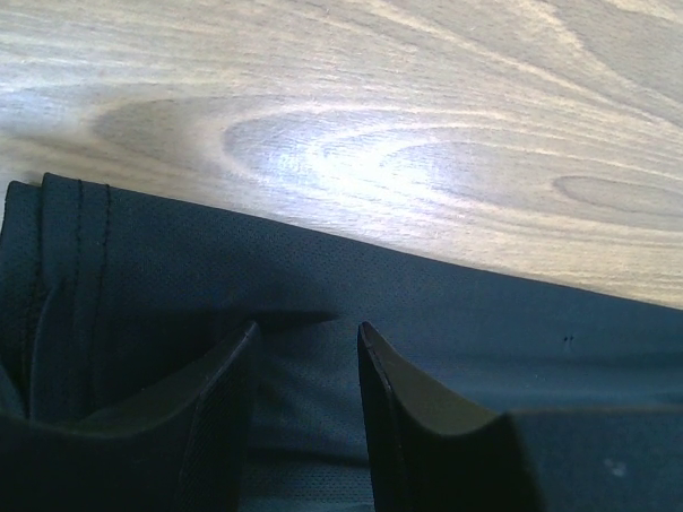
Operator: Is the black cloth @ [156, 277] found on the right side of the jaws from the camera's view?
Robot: no
